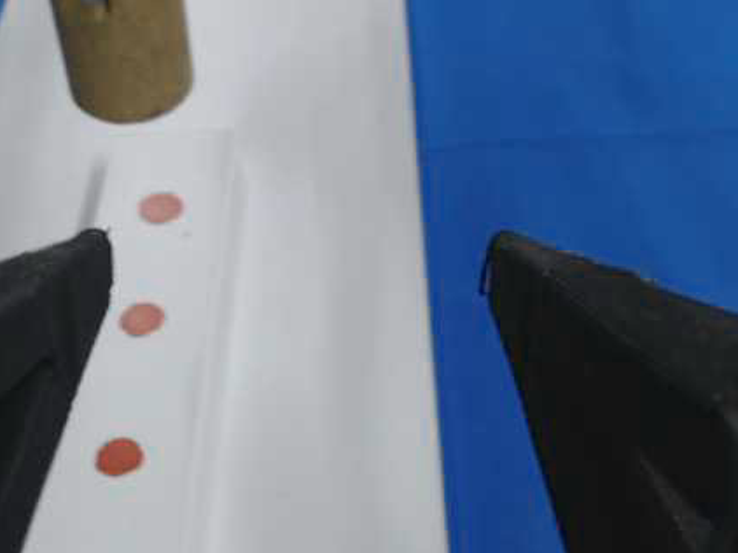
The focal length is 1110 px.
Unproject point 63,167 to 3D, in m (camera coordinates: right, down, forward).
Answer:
(-0.143, -0.051, 0.526)

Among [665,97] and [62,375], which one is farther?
[665,97]

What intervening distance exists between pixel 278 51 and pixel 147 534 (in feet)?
0.952

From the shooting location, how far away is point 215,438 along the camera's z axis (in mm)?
410

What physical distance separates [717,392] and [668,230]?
40.0 cm

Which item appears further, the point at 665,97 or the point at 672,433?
the point at 665,97

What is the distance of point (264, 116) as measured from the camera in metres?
0.542

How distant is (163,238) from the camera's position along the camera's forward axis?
46.3cm

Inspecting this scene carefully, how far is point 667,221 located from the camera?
49.3 cm

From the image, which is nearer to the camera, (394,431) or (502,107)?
(394,431)

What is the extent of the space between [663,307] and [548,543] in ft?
0.897

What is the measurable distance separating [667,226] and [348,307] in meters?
0.143

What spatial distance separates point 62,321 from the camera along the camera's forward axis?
14.6 centimetres

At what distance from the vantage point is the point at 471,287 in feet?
1.541

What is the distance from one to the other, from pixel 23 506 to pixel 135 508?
0.245 metres

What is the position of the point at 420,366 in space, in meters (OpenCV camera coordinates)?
(0.020, 0.035, 0.434)

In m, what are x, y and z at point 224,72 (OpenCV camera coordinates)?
(-0.072, -0.102, 0.568)

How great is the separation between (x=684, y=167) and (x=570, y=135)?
0.052 m

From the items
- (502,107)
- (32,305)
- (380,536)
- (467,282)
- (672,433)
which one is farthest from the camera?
(502,107)

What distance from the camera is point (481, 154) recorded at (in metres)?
0.526

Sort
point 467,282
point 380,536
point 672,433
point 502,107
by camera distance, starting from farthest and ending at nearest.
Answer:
point 502,107, point 467,282, point 380,536, point 672,433

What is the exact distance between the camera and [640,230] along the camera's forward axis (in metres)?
0.490

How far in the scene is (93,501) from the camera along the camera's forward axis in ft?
1.238
